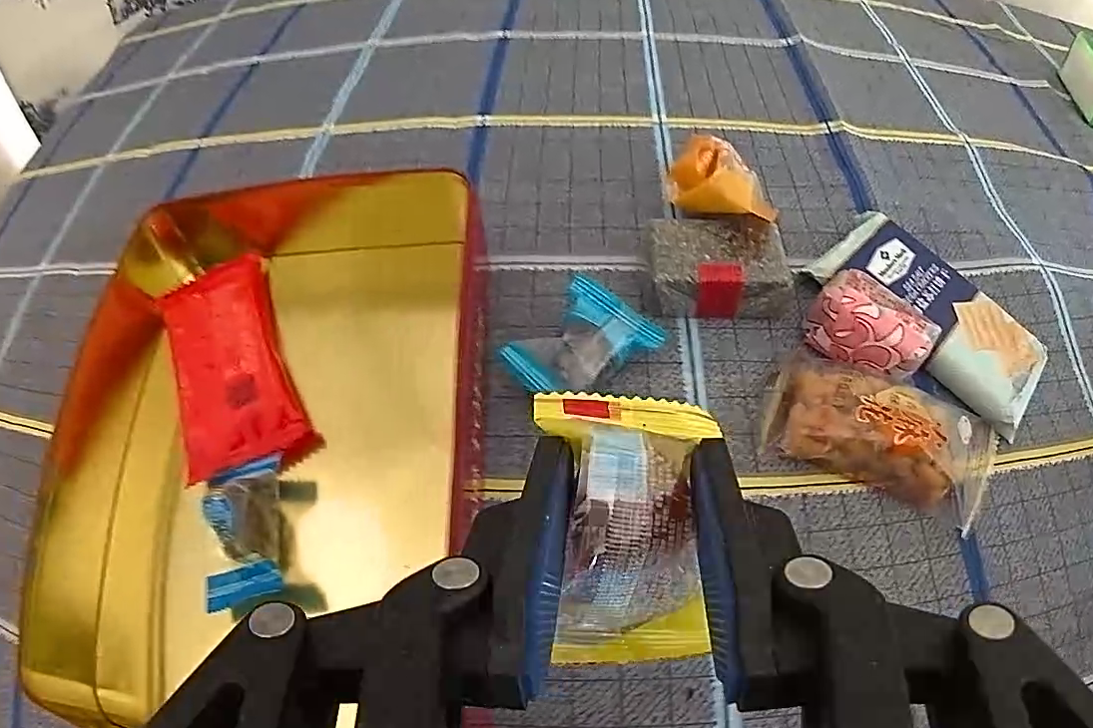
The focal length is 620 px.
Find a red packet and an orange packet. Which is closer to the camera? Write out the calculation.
Red packet: pixel (235, 372), depth ≈ 22.1 cm
Orange packet: pixel (714, 178), depth ≈ 26.2 cm
Comparison: 22.1 < 26.2
Closer to the camera: red packet
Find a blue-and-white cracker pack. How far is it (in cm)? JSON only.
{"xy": [968, 337], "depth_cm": 24.9}
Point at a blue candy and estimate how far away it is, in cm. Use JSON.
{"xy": [584, 337], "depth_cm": 23.2}
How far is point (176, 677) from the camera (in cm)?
15.3
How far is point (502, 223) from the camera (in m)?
0.30
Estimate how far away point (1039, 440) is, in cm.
23.5
